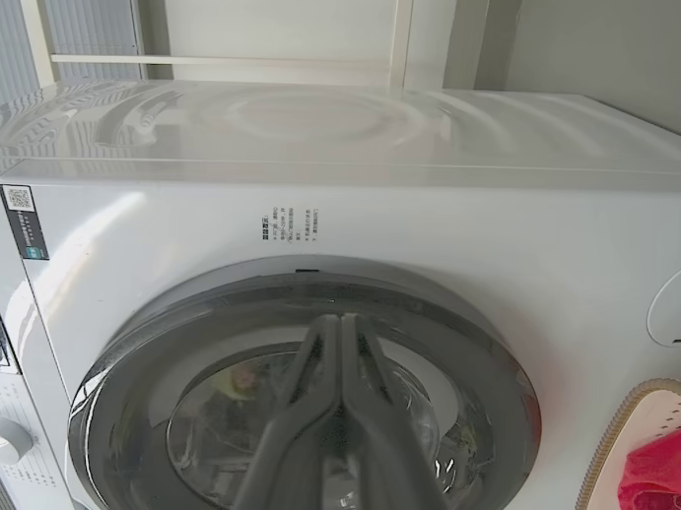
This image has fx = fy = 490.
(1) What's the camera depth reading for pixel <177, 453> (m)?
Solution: Looks like 0.505 metres.
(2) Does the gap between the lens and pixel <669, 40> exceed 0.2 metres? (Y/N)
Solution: Y
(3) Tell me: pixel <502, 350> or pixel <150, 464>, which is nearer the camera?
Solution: Pixel <502, 350>, I think.
